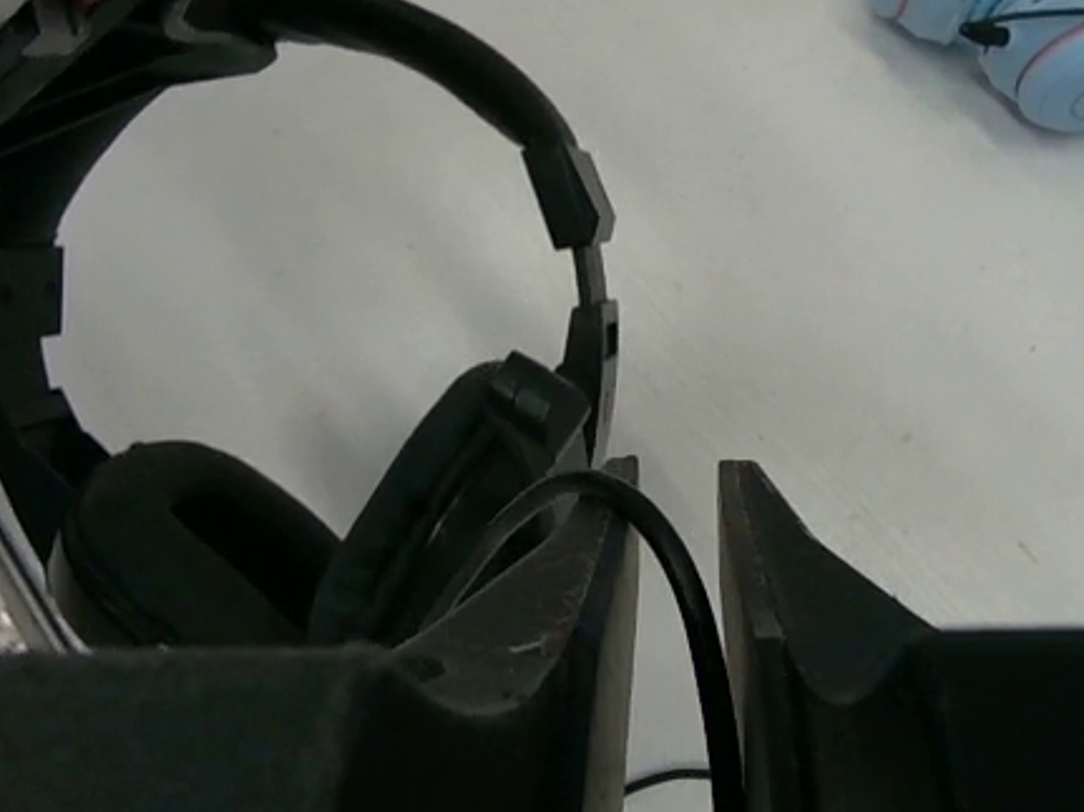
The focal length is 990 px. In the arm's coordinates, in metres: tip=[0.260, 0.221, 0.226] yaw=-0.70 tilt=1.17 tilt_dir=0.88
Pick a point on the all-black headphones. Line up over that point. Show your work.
All-black headphones: at (164, 541)
Going straight down, the gripper lands at: (700, 567)
Error right in the image ≈ -0.118 m
Error up in the image ≈ -0.005 m, ignoring height (the point only appears above the landing spot because of the viewpoint)
Image right, in the arm's axes = (cos(yaw), sin(yaw)) = (cos(-0.70), sin(-0.70)) = (0.765, -0.644)
Image up, in the arm's axes = (-sin(yaw), cos(yaw)) = (0.644, 0.765)
Move = error right × image right + error up × image up = -0.118 × (0.765, -0.644) + (-0.005) × (0.644, 0.765) = (-0.093, 0.072) m
Goal = tip + move = (0.260, 0.221) + (-0.093, 0.072) = (0.167, 0.293) m
Length of the move = √((-0.093)² + 0.072²) = 0.118 m
Already lined up (within 0.02 m)? 0.118 ≥ 0.02, so no
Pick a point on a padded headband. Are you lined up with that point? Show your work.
Padded headband: at (3, 277)
Going straight down, the gripper lands at: (700, 567)
Error right in the image ≈ -0.168 m
Error up in the image ≈ 0.060 m
Image right, in the arm's axes = (cos(yaw), sin(yaw)) = (cos(-0.70), sin(-0.70)) = (0.765, -0.644)
Image up, in the arm's axes = (-sin(yaw), cos(yaw)) = (0.644, 0.765)
Move = error right × image right + error up × image up = -0.168 × (0.765, -0.644) + 0.060 × (0.644, 0.765) = (-0.090, 0.154) m
Goal = tip + move = (0.260, 0.221) + (-0.090, 0.154) = (0.170, 0.375) m
Length of the move = √((-0.090)² + 0.154²) = 0.178 m
Lined up (within 0.02 m)? 0.178 ≥ 0.02, so no
